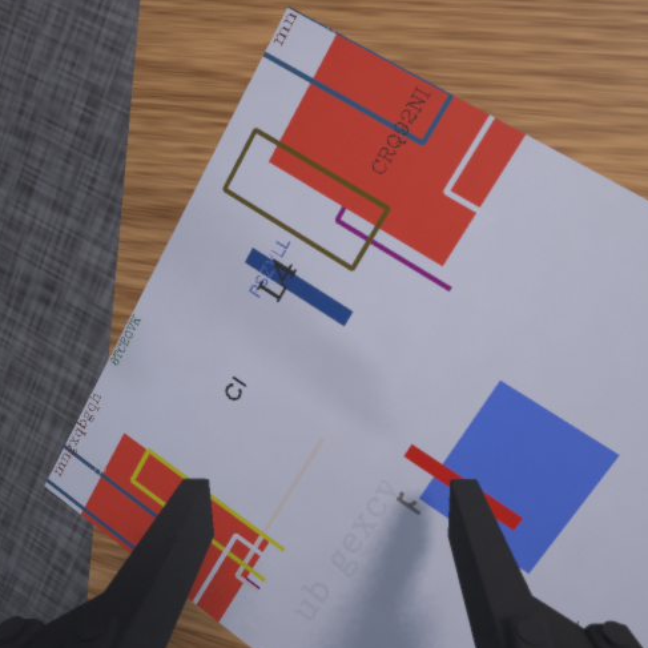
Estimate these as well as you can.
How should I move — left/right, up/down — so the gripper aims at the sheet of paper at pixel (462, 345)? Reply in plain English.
Translate 4.2 cm to the right and 3.9 cm up.
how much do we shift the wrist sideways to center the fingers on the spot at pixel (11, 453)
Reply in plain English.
About 14.0 cm to the left, I think.
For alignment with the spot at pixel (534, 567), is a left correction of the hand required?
No.
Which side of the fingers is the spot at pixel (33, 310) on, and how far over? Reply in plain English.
Should be 12.5 cm to the left.
